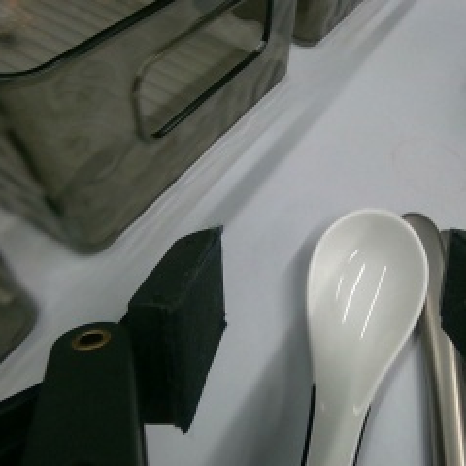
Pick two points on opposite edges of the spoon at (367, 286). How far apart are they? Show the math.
Physical size: about 7.8 cm
Endpoints: (366, 415), (368, 211)
Size in pixels = sqrt((368 - 366)^2 + (415 - 211)^2) = 204 px
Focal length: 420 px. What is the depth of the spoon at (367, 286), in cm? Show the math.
Depth = focal length * physical size / size in pixels = 420 * 7.8 / 204 = 16.1 cm
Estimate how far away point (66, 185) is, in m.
0.125
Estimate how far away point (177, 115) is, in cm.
15.7
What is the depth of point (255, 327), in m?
0.149
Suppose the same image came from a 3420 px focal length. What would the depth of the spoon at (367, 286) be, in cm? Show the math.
Depth = focal length * physical size / size in pixels = 3420 * 7.8 / 204 = 130.8 cm
